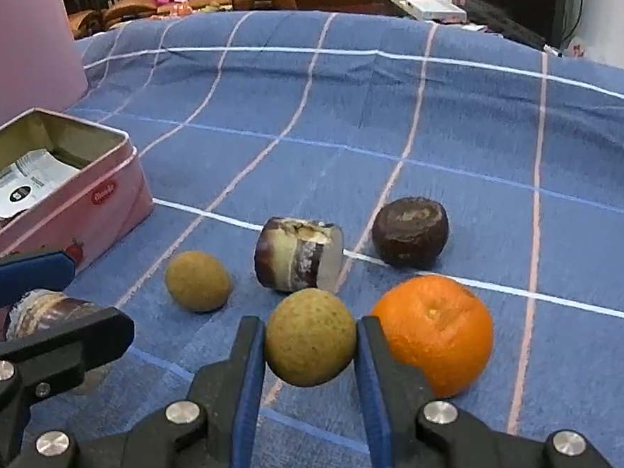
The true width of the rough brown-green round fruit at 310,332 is 2.6 cm.
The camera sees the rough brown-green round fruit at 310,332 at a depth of 11.0 cm.
